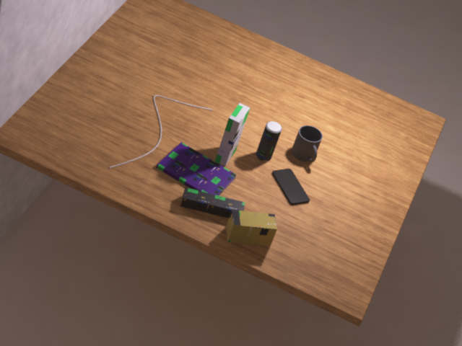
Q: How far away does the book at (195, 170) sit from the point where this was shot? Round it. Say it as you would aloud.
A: Three hundred twenty-three centimetres.
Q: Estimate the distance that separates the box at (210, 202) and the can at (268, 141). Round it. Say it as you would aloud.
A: Thirty-two centimetres.
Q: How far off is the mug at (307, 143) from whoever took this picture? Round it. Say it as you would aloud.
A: Three hundred thirty-five centimetres.
